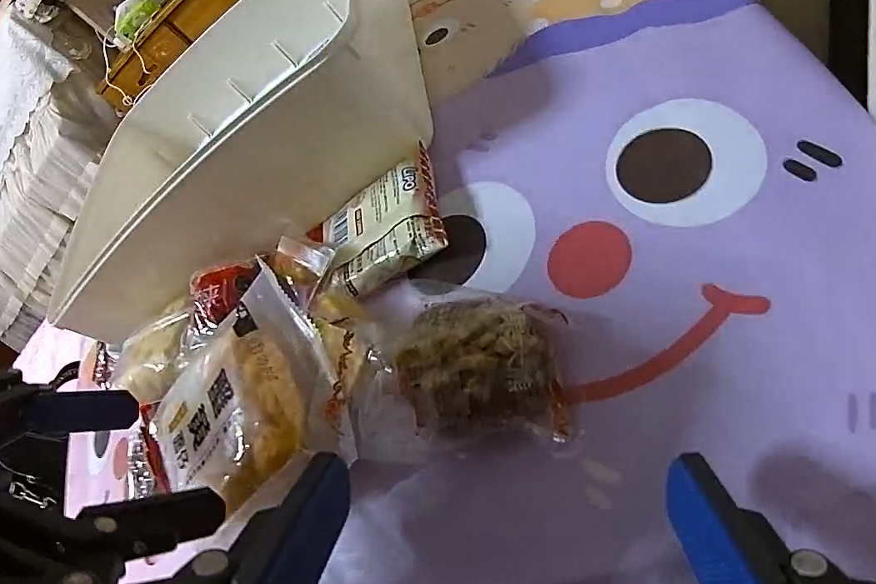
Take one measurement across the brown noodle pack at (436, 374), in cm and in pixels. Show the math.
Actual size ~ 6.7 cm
Edge pixels: (363, 382), (556, 362)
Size in the image = sqrt((556 - 363)**2 + (382 - 362)**2) = 194 px
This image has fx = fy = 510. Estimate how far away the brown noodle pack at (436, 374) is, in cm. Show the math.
Depth = focal length * actual size / size in the image = 510 * 6.7 / 194 = 17.6 cm
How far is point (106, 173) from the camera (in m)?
0.346
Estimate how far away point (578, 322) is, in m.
0.182
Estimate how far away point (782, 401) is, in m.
0.141
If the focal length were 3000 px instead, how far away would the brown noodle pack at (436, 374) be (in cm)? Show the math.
Depth = focal length * actual size / size in the image = 3000 * 6.7 / 194 = 103.6 cm
